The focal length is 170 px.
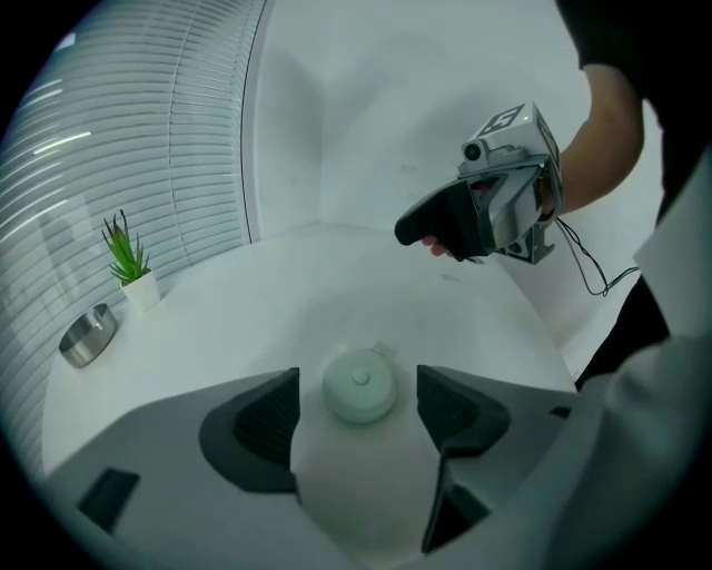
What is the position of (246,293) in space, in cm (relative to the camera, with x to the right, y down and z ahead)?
(-15.6, 1.3, 21.3)

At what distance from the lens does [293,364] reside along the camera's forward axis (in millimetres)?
133

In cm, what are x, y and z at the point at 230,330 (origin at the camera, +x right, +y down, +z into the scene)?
(-13.7, 5.1, 15.5)

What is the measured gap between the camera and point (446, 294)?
0.24m

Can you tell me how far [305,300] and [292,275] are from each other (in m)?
0.07

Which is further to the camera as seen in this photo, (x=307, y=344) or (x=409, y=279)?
(x=409, y=279)

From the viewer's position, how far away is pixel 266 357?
0.441 ft

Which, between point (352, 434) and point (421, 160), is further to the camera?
point (421, 160)

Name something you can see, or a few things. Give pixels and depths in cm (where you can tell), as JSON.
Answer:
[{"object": "round metal bowl", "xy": [87, 335]}, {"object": "slatted window blinds", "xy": [146, 134]}, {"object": "white pot", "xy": [141, 293]}, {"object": "white worktop", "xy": [278, 301], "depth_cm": 20.5}]

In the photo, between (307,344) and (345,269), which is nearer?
(307,344)

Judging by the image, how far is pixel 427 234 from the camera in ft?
0.51

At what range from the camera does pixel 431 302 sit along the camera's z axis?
0.22m

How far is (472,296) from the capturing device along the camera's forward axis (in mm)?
236

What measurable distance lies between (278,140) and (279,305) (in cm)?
46.6

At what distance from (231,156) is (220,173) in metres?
0.05

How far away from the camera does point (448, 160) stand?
371 mm

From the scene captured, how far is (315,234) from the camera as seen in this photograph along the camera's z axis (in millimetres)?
475

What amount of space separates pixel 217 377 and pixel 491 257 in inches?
24.16
